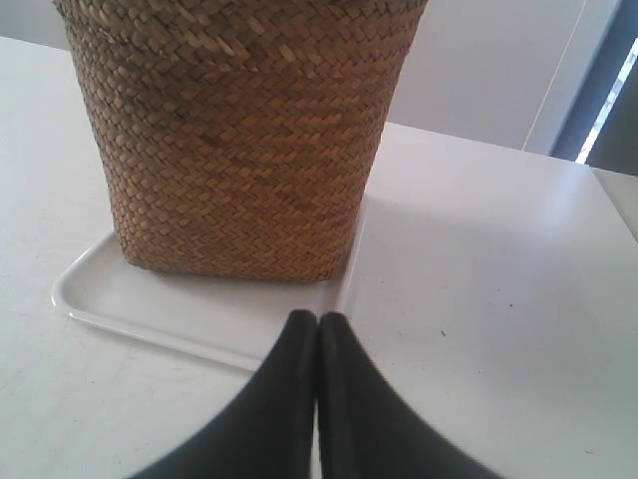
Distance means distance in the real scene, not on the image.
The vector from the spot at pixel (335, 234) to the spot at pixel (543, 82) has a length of 715 mm.
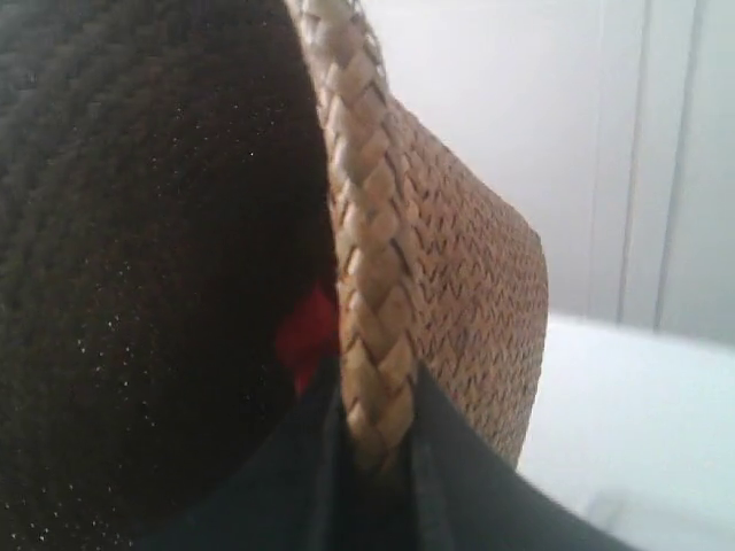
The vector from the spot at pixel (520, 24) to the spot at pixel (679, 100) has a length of 255 mm.
